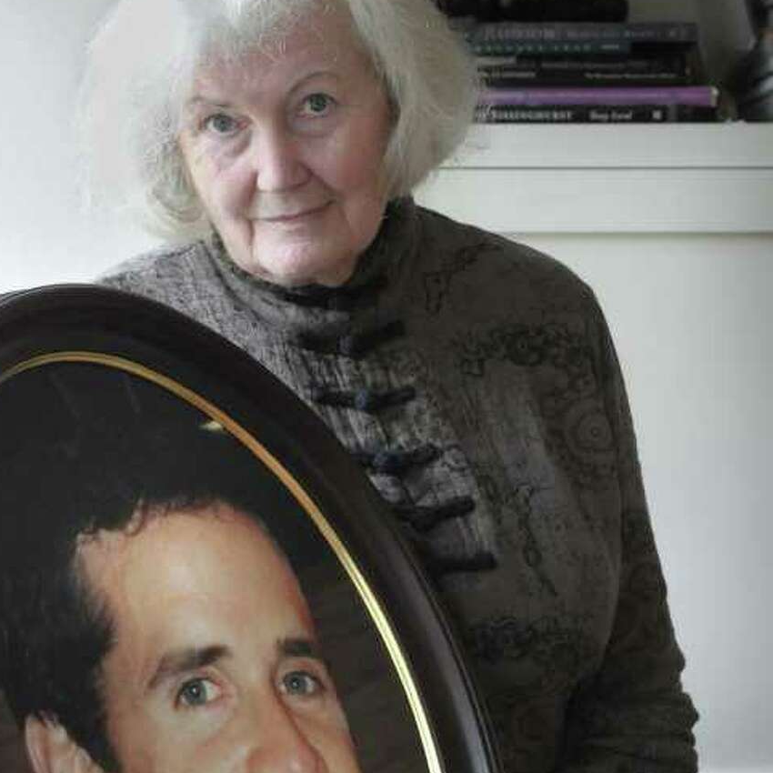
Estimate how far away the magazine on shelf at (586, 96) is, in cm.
246.7
